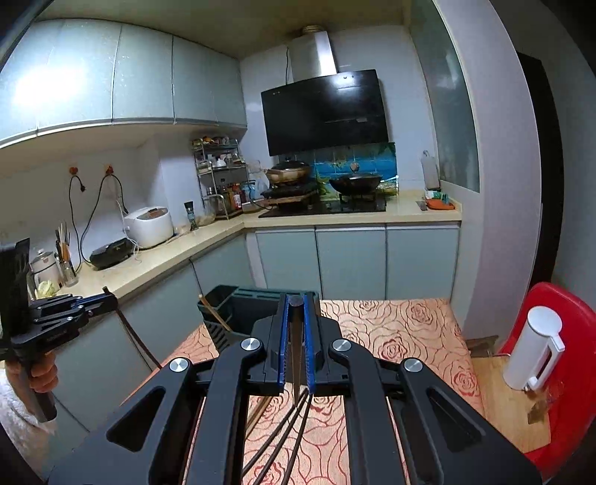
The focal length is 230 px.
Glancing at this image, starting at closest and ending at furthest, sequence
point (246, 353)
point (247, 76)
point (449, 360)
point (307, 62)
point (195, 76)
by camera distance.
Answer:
point (246, 353) → point (449, 360) → point (195, 76) → point (307, 62) → point (247, 76)

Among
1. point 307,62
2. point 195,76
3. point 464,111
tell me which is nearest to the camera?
point 464,111

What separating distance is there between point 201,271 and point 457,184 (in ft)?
4.455

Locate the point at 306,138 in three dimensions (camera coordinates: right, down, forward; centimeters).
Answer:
(6.9, -73.1, 145.8)

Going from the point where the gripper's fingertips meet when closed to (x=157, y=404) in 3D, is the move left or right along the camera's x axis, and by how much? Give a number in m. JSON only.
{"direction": "left", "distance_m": 0.043}

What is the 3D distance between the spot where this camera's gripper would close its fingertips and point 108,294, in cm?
22.2

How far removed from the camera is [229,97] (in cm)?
145.8

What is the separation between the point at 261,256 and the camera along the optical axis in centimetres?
138.3

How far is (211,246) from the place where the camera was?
110.4 centimetres

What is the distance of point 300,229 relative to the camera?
4.018ft

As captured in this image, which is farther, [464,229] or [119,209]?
[119,209]

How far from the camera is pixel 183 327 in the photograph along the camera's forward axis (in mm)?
906

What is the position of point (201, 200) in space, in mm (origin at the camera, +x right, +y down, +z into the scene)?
(-671, -318, 1518)

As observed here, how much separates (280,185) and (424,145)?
3.353 feet

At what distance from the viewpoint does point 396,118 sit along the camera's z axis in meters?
1.288

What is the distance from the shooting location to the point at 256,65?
1466mm

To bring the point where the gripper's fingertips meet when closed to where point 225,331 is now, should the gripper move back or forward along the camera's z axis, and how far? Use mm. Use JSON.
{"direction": "forward", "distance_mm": 243}

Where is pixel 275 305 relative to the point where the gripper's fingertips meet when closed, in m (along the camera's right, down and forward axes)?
(-0.034, 0.062, 0.235)

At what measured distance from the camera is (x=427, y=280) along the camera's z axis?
105.0 centimetres

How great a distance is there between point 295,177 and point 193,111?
0.790 meters

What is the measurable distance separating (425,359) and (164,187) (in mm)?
1482

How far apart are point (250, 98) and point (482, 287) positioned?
2.011 meters

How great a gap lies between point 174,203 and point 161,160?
29.1 cm

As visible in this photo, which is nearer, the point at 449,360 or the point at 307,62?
the point at 449,360

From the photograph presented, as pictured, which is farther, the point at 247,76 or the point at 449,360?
the point at 247,76

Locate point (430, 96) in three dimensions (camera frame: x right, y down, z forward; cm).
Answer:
(89.1, -98.4, 108.6)

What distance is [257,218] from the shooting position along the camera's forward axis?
4.529 ft
